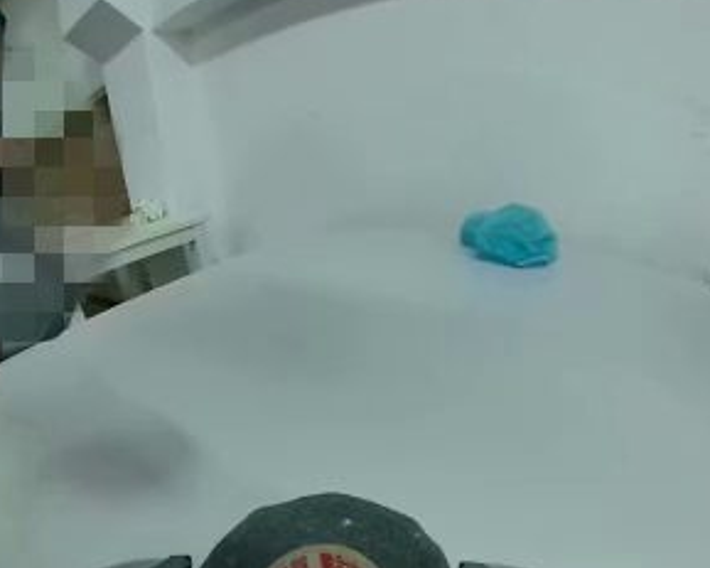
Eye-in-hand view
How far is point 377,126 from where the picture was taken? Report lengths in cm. 104.8 cm.
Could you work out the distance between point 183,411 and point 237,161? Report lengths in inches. 50.3 in.
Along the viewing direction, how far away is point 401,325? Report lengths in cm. 37.2 cm.
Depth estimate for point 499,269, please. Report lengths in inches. 20.9 in.
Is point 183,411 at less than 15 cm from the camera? No.
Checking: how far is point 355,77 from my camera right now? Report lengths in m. 1.040 m.
